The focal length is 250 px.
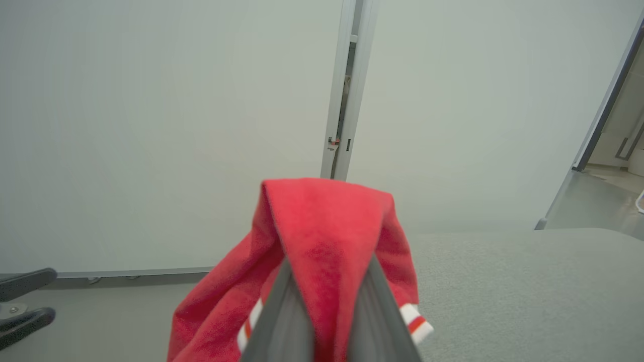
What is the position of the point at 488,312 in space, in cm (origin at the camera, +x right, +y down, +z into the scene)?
(22.6, 18.1, 32.8)

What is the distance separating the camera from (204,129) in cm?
59.9

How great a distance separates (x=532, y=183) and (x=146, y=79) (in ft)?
4.150

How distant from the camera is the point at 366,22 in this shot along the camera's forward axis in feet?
1.920

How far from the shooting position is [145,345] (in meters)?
0.563

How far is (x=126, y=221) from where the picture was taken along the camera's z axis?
2.106 ft

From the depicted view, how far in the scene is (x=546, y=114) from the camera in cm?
80.4

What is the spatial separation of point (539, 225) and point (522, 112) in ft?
1.808

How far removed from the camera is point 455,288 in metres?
0.367

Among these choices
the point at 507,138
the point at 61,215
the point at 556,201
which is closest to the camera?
the point at 61,215

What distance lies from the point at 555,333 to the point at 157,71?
82.6cm

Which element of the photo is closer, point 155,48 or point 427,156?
point 155,48

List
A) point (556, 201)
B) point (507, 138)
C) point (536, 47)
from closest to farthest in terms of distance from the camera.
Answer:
point (536, 47), point (507, 138), point (556, 201)

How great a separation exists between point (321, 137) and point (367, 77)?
7.62 inches

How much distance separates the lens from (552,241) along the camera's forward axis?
0.532m

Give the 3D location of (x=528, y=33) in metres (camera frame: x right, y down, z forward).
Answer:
(0.594, -0.421, 0.679)

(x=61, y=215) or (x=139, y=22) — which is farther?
(x=61, y=215)

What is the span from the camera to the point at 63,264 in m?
0.648

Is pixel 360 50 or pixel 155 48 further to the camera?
pixel 360 50

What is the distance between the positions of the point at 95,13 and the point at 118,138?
0.834ft

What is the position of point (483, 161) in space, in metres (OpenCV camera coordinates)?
(0.546, -0.063, 0.823)

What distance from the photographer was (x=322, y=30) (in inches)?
22.53

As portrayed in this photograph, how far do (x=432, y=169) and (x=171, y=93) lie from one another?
753 millimetres
